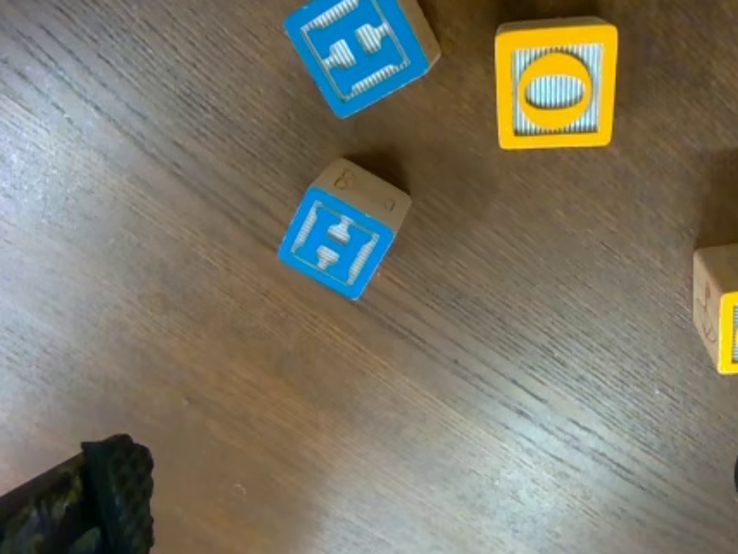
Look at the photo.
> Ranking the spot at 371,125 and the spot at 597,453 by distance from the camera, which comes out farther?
The spot at 597,453
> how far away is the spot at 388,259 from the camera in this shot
Around 210 millimetres
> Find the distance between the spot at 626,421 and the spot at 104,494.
Around 200 millimetres
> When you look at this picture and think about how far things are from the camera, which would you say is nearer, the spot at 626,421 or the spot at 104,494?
The spot at 104,494
